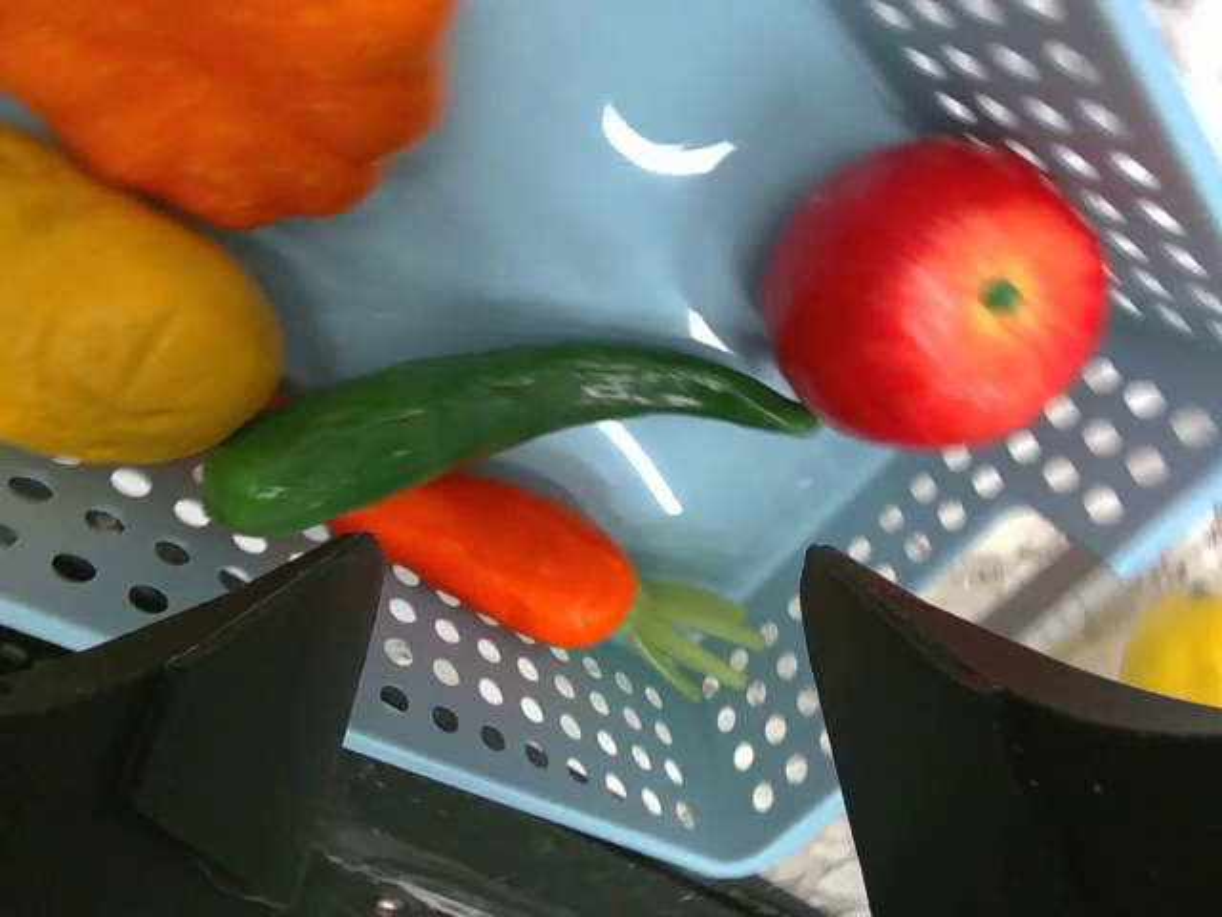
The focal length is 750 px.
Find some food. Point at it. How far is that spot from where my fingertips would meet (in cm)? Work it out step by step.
Where the fingertips would meet: pixel (584, 562), depth ≈ 14.9 cm
Food: pixel (936, 281), depth ≈ 15.7 cm
Forward = object depth - fingertip depth = 15.7 - 14.9 = 0.8 cm
Right of the fingertips ≈ 7.4 cm
Down from the fingertips ≈ -5.8 cm
Distance = sqrt(forward^2 + right^2 + down^2) = sqrt(0.8^2 + 7.4^2 + (-5.8)^2) = 9.4 cm
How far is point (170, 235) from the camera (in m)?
0.132
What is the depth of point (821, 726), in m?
0.233
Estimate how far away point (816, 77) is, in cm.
19.6
